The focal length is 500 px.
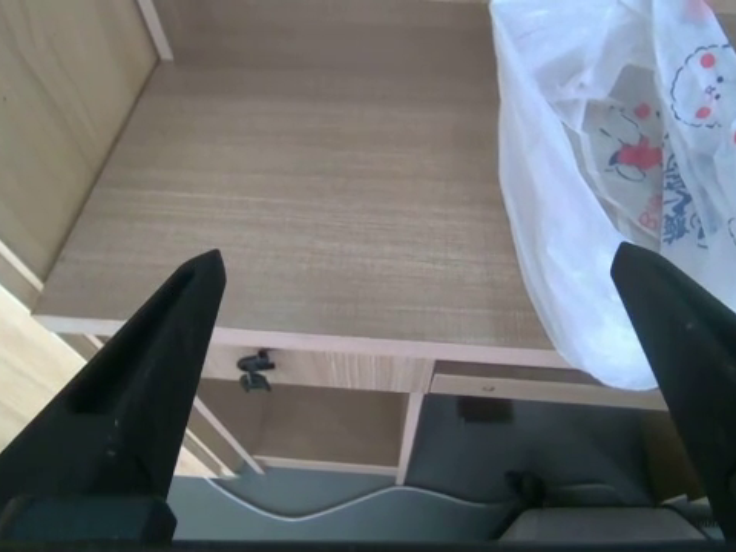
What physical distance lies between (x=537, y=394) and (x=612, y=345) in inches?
8.14

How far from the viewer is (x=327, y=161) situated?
490 millimetres

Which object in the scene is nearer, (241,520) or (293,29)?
(293,29)

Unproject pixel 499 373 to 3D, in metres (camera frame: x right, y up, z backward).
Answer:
(0.121, -0.090, -0.475)

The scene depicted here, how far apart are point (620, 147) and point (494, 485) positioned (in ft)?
2.427

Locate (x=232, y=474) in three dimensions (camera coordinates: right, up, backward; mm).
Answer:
(-260, -382, -984)

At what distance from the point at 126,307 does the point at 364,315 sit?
0.603 feet

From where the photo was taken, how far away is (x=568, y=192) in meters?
0.318

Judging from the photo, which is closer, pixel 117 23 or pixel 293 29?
pixel 117 23

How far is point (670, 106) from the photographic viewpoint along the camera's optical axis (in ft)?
1.462

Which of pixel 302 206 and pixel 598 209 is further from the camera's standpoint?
pixel 302 206

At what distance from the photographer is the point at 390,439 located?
36.76 inches

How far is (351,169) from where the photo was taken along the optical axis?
1.590ft

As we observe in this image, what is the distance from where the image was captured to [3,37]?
1.195ft

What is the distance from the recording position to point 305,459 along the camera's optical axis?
91.4 cm

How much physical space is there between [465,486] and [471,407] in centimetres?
16.7

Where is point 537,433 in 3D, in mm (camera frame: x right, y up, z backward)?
(352, -326, -1061)

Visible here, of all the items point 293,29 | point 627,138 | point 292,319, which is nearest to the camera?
point 292,319

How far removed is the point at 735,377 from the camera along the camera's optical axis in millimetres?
86

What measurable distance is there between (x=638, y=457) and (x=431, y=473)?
16.67 inches

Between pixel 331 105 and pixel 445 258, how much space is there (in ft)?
0.728

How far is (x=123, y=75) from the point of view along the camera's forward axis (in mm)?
515

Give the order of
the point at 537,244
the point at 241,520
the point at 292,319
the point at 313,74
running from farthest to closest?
the point at 241,520
the point at 313,74
the point at 292,319
the point at 537,244
